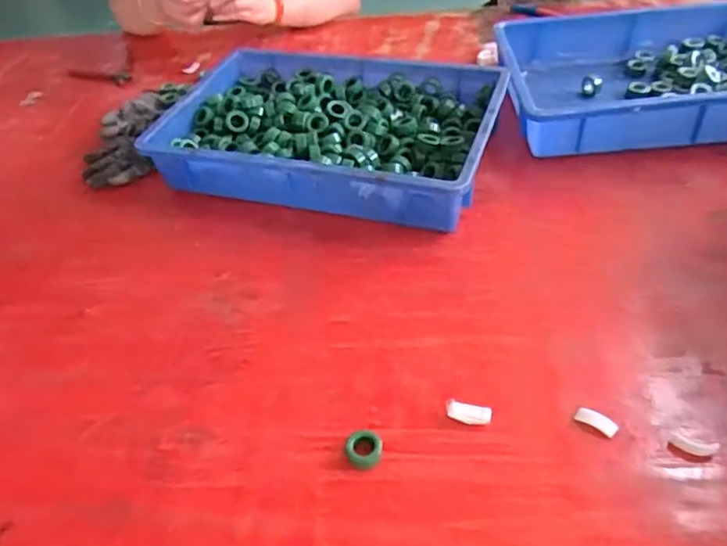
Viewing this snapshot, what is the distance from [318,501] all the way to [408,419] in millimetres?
105

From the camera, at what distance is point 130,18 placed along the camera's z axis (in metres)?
1.23

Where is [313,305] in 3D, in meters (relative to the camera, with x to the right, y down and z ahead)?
(-0.056, 0.036, 0.669)

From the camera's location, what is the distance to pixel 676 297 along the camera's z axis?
23.93 inches

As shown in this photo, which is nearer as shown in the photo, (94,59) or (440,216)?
(440,216)

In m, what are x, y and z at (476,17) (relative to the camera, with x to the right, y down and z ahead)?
(0.217, -0.491, 1.163)

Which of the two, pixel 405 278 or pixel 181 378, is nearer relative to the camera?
pixel 181 378

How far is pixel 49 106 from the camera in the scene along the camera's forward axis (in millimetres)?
1076

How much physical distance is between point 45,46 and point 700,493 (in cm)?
136.1

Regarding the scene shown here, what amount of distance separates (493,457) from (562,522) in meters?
0.07

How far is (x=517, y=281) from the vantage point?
2.161 feet

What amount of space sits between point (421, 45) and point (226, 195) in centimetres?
52.5

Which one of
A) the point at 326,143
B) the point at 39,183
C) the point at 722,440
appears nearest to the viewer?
the point at 722,440

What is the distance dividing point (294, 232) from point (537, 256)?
299 mm

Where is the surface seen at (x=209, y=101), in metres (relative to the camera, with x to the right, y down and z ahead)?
(-0.220, -0.244, 0.862)

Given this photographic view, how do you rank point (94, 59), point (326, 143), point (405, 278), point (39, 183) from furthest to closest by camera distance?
point (94, 59) > point (39, 183) > point (326, 143) > point (405, 278)

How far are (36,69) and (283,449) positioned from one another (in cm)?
103.8

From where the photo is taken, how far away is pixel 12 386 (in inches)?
24.21

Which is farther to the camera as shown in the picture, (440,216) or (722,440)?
(440,216)

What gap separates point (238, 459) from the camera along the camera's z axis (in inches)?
20.70

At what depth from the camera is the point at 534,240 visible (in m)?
0.71

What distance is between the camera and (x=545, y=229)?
73.1 cm

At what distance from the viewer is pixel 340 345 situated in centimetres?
62.1
